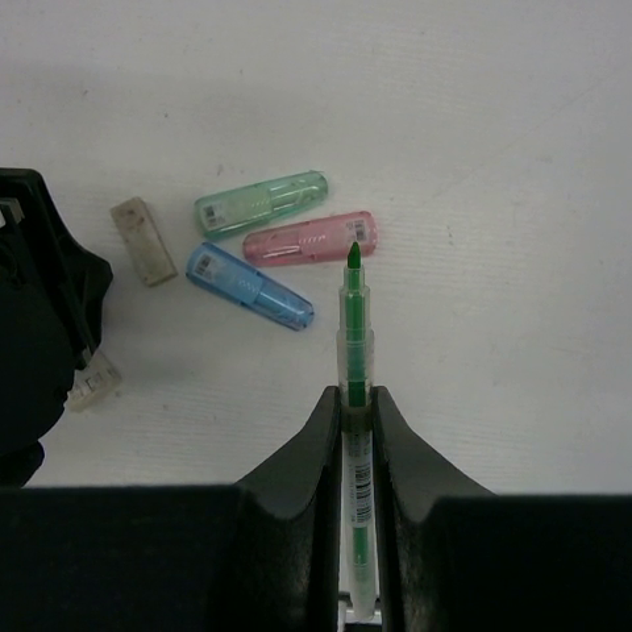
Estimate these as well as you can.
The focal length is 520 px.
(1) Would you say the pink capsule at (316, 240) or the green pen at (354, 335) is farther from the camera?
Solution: the pink capsule
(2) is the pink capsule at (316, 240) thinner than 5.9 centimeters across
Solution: yes
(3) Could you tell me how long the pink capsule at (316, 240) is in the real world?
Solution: 8.5 centimeters
